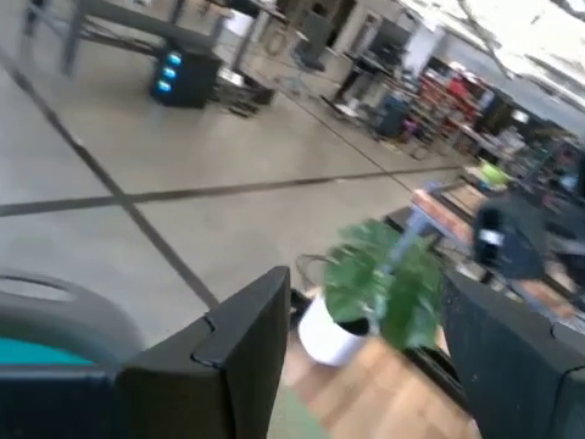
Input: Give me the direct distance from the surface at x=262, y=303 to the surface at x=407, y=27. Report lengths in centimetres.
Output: About 600.7 cm.
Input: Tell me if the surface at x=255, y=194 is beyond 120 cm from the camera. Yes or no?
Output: Yes.
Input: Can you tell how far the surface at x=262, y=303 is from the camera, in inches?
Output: About 3.2 in.
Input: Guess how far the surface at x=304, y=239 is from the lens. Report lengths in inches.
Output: About 107.3 in.
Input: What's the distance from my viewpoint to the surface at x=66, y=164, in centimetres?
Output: About 220.7 cm.
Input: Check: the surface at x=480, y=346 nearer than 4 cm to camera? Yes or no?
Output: No.
